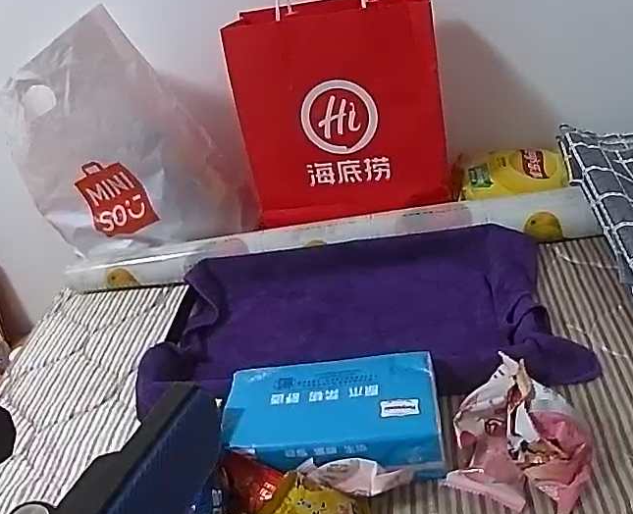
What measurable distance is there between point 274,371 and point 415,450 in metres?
0.13

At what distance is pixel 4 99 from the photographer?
25.30 inches

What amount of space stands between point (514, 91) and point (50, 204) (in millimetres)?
617

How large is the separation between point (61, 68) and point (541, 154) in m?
0.58

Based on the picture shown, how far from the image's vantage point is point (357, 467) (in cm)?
37.5

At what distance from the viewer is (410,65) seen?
597 millimetres

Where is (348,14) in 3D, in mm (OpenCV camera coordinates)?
(25, -245, 580)

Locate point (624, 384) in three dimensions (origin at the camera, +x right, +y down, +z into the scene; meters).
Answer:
(0.242, 0.107, 0.432)

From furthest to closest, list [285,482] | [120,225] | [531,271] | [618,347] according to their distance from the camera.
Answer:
1. [120,225]
2. [531,271]
3. [618,347]
4. [285,482]

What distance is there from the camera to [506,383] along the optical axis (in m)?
0.38

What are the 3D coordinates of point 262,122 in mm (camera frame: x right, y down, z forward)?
(-64, -148, 665)

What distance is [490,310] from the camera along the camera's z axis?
542mm

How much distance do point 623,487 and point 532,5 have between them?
1.873ft

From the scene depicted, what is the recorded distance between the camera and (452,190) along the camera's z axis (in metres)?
0.69

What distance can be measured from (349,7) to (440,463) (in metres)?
0.46

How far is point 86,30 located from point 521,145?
1.844 feet

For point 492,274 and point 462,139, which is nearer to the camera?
point 492,274

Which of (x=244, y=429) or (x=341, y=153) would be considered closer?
(x=244, y=429)

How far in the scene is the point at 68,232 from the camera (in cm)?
73.6

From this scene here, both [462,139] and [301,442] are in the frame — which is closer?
[301,442]

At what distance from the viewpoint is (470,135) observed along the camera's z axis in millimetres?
762

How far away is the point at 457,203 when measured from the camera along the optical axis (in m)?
0.65

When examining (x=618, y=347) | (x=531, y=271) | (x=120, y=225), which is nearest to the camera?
(x=618, y=347)
